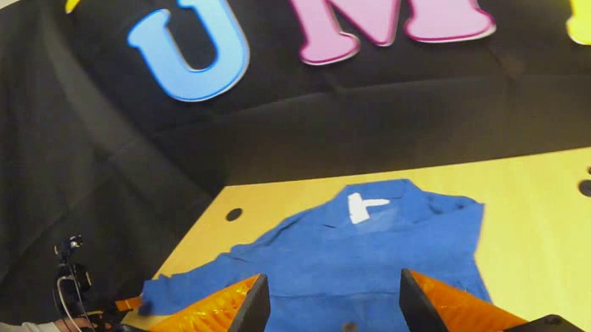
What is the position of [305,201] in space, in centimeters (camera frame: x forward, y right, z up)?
(68.0, 2.5, -10.2)

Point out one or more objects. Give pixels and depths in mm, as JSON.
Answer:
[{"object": "blue garment", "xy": [335, 281], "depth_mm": 413}]

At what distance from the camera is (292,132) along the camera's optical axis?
65.3 cm

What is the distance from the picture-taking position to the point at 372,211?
1.777ft

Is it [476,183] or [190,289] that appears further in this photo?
[190,289]

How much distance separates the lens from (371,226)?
50.3cm

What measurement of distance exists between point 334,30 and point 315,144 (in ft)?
1.035

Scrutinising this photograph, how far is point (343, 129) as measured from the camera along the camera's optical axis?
599 mm

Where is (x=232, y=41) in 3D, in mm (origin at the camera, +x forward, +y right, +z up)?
(517, -141, 301)

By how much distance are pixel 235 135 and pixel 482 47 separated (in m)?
0.624

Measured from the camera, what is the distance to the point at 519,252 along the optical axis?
11.73 inches

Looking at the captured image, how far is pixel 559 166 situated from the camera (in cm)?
39.1

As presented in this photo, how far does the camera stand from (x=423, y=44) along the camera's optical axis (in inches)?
15.63

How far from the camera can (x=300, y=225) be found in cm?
59.7

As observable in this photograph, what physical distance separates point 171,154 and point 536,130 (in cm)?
104.0

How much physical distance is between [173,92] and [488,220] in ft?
2.626

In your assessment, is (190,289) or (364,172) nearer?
(190,289)

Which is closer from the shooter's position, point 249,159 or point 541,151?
point 541,151
